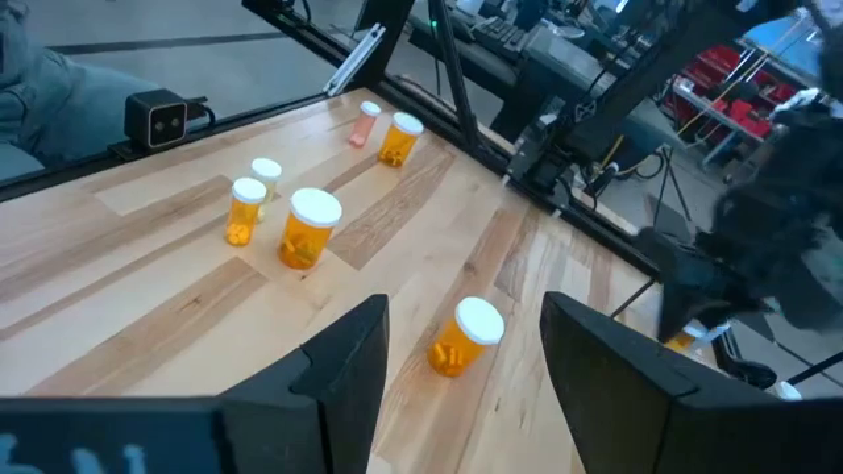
### Up or down from the gripper's aim in the wrist cam: how far to the small orange bottle at (472, 331)?
[a] up 140mm [b] down 140mm
b

### Check the distance from my fingertips to the cap at (246, 190).
[a] 105mm [b] 502mm [c] 177mm [d] 298mm
d

### Which side of the fingers is the small orange bottle at (472, 331) on, and how far over?
[a] left 27mm [b] right 27mm
b

### How far to go forward till I'm level with the small orange bottle at (472, 331)?
[a] 208mm [b] 348mm [c] 581mm
a

